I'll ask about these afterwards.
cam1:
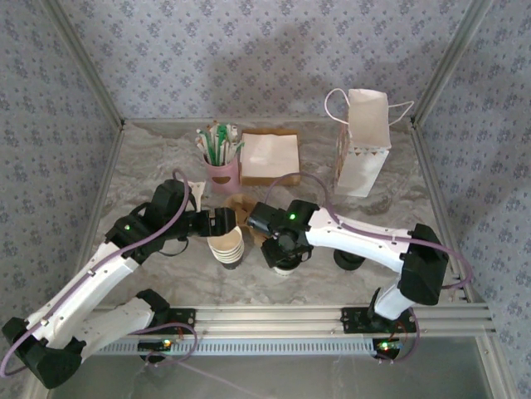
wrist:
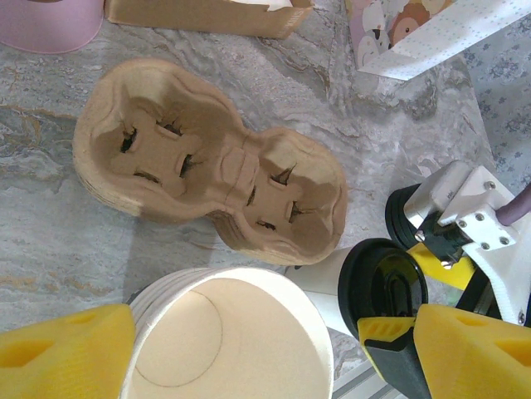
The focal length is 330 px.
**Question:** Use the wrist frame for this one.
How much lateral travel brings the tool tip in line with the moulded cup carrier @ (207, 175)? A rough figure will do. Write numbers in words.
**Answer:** five centimetres to the left

